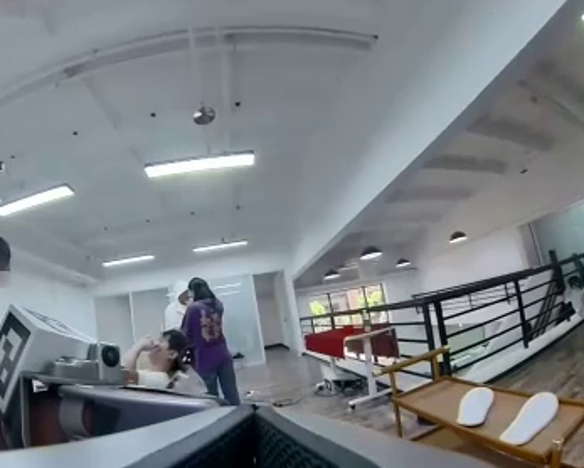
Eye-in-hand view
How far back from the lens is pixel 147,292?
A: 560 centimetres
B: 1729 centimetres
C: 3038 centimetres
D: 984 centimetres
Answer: A
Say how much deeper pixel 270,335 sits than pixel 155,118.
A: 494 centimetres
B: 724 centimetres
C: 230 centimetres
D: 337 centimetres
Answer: D
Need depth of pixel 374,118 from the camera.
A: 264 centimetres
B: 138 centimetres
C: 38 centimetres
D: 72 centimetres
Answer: A
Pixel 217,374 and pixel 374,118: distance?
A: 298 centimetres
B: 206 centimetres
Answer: A
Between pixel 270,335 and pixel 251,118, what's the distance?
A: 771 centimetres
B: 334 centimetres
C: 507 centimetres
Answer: C
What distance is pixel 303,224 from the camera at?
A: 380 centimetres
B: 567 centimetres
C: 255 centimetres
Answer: B
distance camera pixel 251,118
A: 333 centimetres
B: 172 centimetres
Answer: A
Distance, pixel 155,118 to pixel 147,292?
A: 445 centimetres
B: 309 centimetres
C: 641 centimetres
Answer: A
